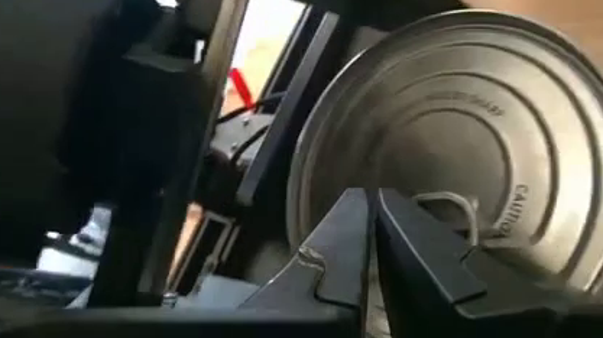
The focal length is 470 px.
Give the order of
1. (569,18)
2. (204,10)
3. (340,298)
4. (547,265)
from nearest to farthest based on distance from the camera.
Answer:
1. (340,298)
2. (547,265)
3. (204,10)
4. (569,18)

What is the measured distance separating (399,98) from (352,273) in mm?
67

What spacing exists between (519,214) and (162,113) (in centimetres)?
8.2

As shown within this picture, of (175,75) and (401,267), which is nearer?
(401,267)

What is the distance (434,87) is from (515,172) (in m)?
0.03

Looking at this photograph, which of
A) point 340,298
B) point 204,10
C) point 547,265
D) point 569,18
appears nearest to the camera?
point 340,298

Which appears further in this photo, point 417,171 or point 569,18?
point 569,18

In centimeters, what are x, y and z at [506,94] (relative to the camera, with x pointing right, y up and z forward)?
(5.0, 1.8, 10.9)

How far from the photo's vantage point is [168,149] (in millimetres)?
113

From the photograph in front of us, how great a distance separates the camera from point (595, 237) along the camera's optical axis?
0.09 metres

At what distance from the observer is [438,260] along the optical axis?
69 millimetres

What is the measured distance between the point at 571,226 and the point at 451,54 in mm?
52

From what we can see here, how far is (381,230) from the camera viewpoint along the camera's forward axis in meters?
0.09

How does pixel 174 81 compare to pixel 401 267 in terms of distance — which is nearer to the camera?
pixel 401 267

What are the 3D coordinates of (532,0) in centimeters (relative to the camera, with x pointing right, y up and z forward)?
(9.4, 6.8, 17.9)

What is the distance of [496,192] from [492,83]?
2.9 cm

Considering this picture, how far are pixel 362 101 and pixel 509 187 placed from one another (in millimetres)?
45

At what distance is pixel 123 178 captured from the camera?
111 millimetres

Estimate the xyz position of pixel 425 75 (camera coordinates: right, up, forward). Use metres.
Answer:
(0.033, 0.025, 0.120)

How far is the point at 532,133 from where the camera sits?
103 millimetres

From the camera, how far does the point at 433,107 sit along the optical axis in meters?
0.12

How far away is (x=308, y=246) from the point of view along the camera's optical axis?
0.248 feet

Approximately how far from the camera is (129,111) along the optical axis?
107 mm
